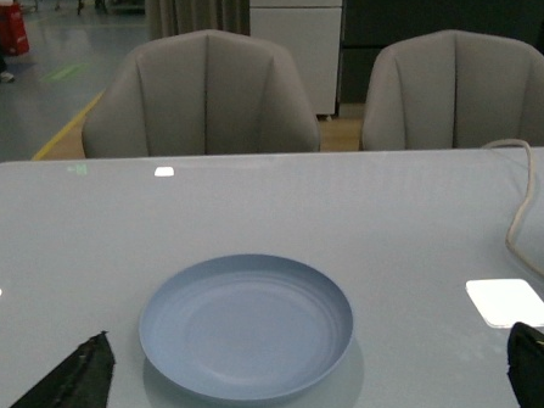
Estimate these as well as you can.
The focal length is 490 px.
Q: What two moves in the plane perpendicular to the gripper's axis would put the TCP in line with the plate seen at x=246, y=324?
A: 1.4 centimetres to the left, 24.9 centimetres down.
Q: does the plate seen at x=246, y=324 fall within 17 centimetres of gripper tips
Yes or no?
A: No.
